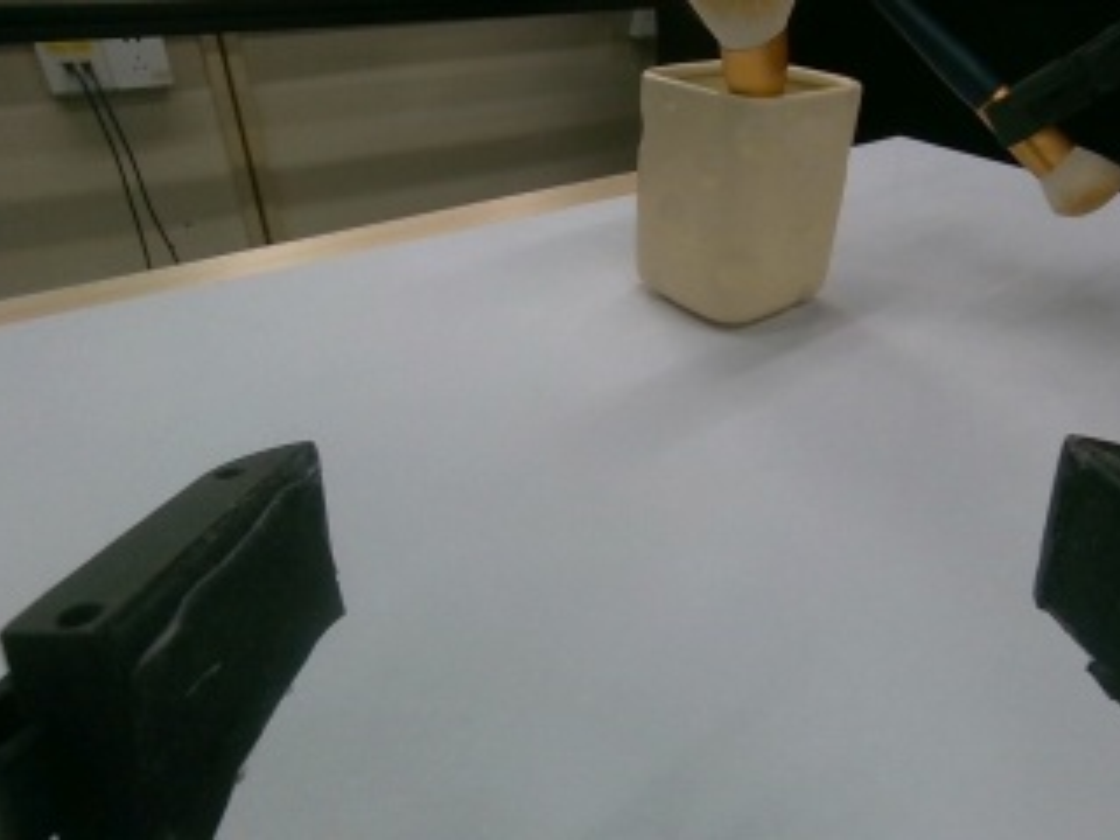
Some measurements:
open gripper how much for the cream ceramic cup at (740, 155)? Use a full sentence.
The cream ceramic cup at (740, 155) is approximately 3.8 inches in width.
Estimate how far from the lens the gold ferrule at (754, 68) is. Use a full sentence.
The depth of the gold ferrule at (754, 68) is 12.0 inches.
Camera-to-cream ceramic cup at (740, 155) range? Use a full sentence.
Along the camera's viewing axis, the cream ceramic cup at (740, 155) is 12.7 inches out.
